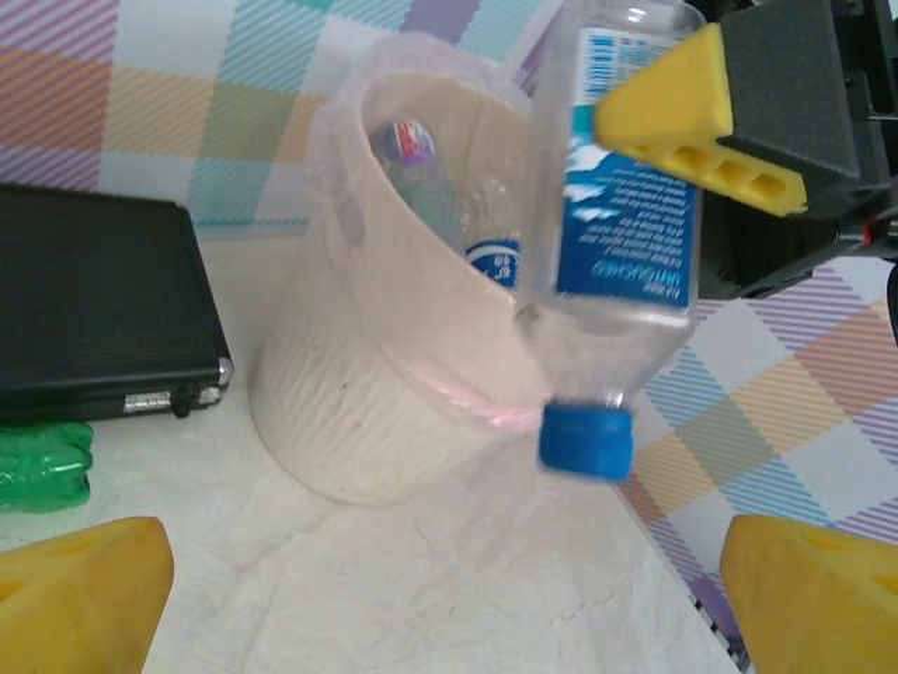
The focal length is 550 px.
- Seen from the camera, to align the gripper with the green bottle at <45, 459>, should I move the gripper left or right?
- left
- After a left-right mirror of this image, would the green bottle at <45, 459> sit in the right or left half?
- right
